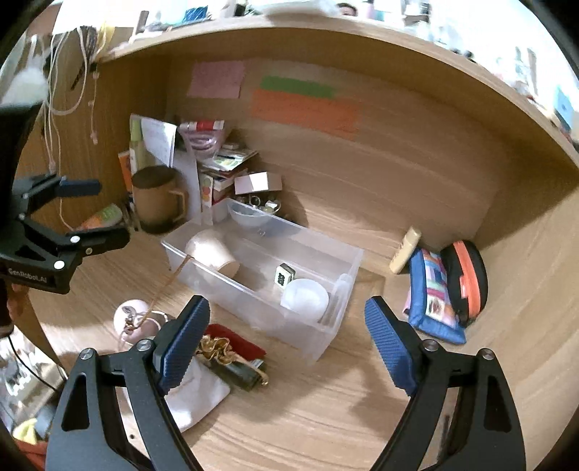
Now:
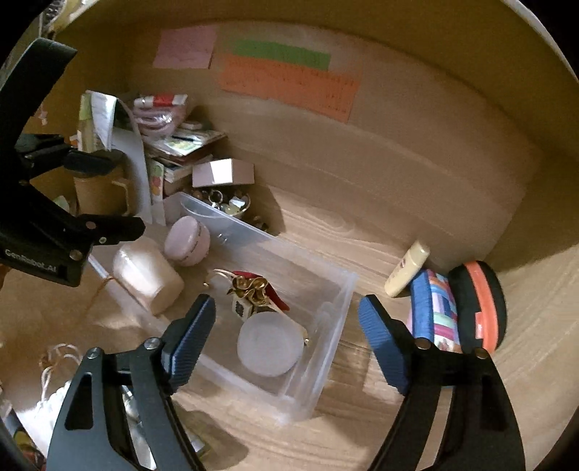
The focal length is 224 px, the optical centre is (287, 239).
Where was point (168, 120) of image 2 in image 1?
[214, 142]
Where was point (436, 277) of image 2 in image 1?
[430, 255]
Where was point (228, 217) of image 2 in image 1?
[267, 215]
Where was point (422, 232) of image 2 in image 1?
[417, 220]
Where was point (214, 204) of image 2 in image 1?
[254, 206]
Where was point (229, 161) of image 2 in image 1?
[264, 174]
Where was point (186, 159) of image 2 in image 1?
[231, 173]
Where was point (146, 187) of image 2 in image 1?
[198, 195]
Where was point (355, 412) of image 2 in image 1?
[370, 355]
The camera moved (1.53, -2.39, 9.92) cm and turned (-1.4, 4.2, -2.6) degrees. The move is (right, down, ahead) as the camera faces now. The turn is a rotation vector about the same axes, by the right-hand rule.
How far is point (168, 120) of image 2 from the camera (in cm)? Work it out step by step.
Same point in image 1: (214, 142)
Lens distortion: too large to triangulate
Depth by eye: about 24.5 cm
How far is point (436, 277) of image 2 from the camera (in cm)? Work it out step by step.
Same point in image 1: (430, 255)
Lens distortion: too large to triangulate
Depth by eye: about 27.8 cm
